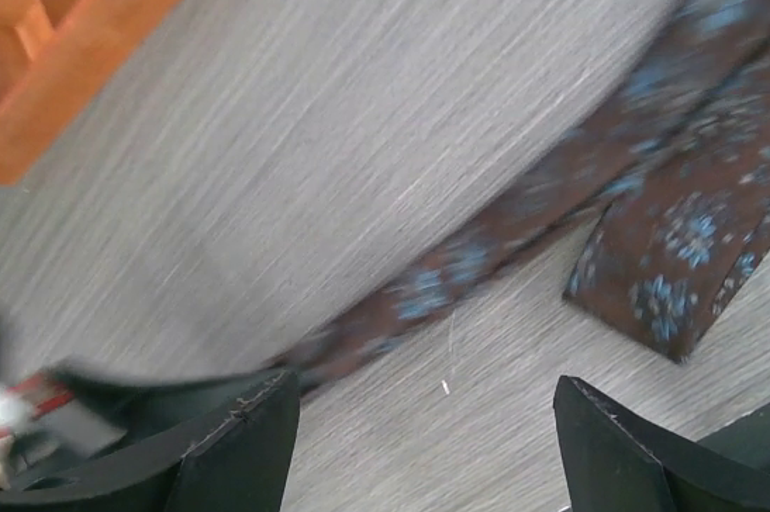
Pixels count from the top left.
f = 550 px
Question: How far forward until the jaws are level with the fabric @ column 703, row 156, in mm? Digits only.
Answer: 137

